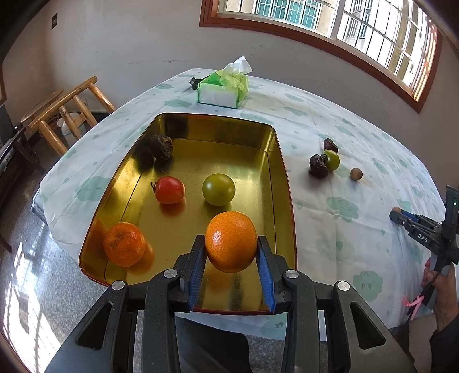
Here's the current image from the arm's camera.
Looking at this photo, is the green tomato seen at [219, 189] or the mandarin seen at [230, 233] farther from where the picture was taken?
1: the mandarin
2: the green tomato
2
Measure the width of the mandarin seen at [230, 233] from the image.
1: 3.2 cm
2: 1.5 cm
1
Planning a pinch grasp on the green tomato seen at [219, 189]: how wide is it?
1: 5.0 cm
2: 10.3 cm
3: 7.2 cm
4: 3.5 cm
4
